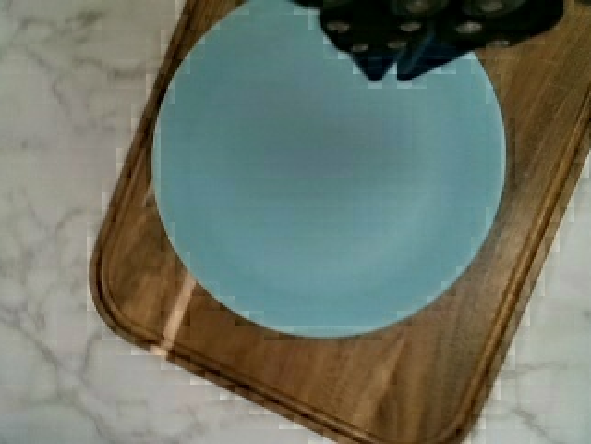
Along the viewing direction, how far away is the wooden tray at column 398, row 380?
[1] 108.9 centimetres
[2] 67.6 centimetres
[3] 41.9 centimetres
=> 3
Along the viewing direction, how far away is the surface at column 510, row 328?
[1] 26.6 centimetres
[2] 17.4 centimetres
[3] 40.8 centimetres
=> 3
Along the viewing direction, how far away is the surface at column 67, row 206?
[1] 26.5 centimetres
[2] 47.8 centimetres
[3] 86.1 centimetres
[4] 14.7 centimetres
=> 2
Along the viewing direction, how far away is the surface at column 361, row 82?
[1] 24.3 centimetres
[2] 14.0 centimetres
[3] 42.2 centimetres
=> 3
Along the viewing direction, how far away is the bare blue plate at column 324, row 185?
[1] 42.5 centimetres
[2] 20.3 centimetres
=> 1
